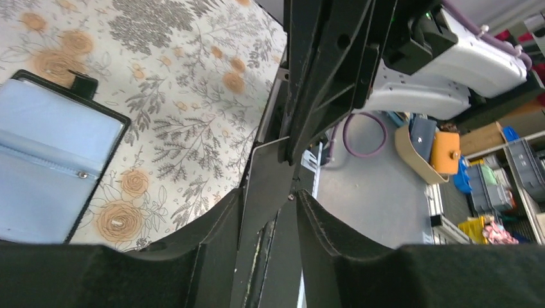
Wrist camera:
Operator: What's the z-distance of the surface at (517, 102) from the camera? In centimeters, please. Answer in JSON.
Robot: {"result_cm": 38.9}
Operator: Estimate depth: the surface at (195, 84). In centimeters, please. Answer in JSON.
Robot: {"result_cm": 38.6}
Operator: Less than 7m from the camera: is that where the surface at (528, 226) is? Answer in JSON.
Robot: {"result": true}
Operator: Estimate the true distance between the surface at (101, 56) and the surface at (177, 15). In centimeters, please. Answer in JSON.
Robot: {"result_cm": 14.9}
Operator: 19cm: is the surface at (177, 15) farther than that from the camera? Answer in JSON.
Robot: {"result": true}
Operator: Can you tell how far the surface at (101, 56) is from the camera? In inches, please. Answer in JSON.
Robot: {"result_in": 12.5}
